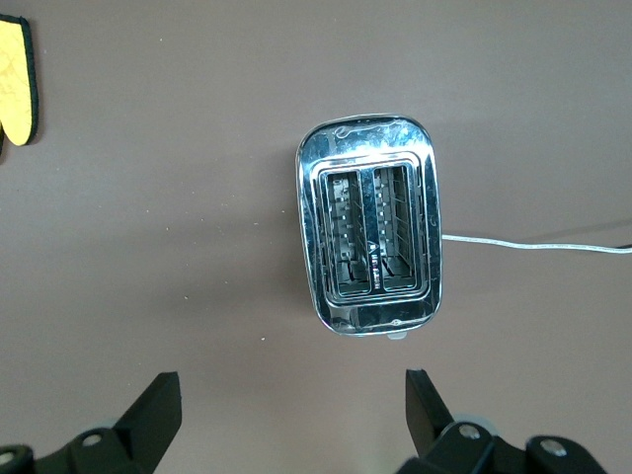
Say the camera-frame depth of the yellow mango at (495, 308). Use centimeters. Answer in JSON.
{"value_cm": null}
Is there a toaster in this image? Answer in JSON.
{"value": true}
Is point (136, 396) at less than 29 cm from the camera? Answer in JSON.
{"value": false}
